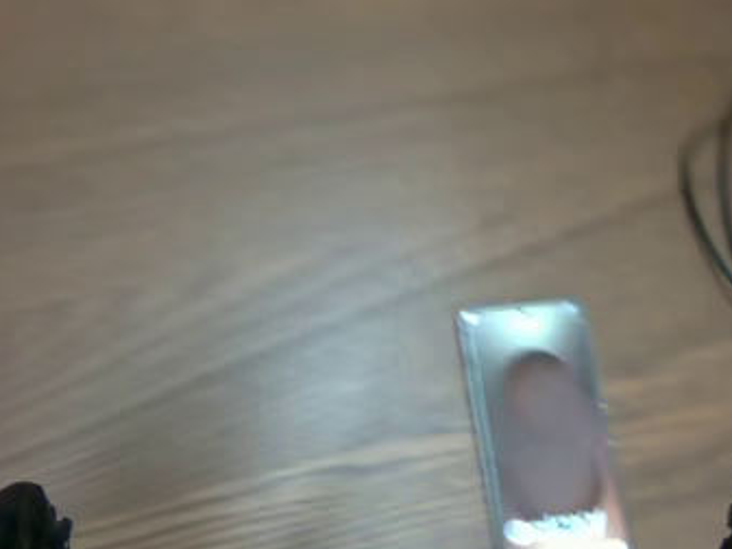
How far is point (38, 125) from where the picture was taken? Reply in plain English. I'd estimate 17.0 inches.
So is point (218, 293) further from the camera than 9 inches, would you say? Write 1 for yes and 0 for no. 1
How much distance separates the camera from point (321, 356)? Reply in plain English. 16.4 inches or so.
is point (493, 388) further away than 10 inches from cam
Write 1 for yes and 0 for no. 1
Between point (79, 27) and point (153, 534), what's closest to the camera? Reply in plain English. Point (153, 534) is the nearer one.
How far apart are point (79, 27) and point (526, 423) in real space, point to point? Reply in plain English. About 14.6 inches.
For this image, determine the depth of point (526, 423). Reply in plain English. Estimated at 16.5 inches.
